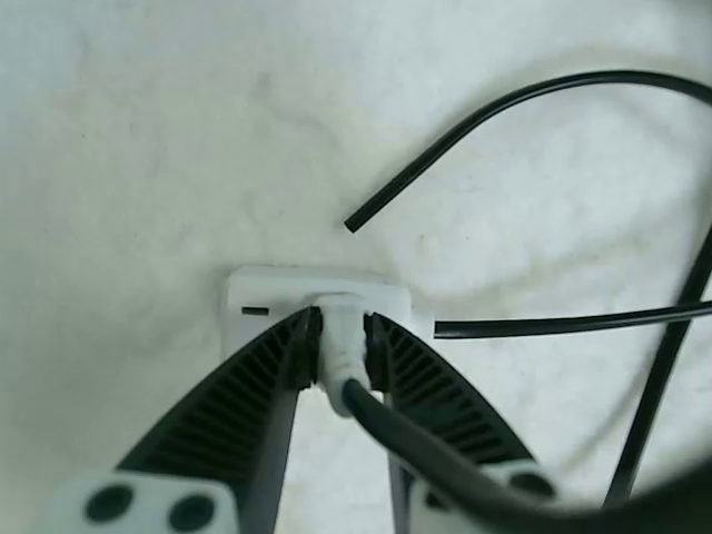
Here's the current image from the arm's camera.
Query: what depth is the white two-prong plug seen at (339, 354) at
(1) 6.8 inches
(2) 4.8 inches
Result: 2
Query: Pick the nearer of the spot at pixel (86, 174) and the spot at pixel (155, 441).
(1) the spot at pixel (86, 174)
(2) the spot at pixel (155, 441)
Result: 2
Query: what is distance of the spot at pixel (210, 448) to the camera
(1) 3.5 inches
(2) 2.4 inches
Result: 1
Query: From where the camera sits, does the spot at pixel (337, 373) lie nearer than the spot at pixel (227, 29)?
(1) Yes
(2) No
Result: 1
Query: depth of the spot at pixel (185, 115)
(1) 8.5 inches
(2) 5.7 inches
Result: 2
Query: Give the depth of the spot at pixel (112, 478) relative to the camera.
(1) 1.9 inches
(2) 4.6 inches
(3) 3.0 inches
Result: 3
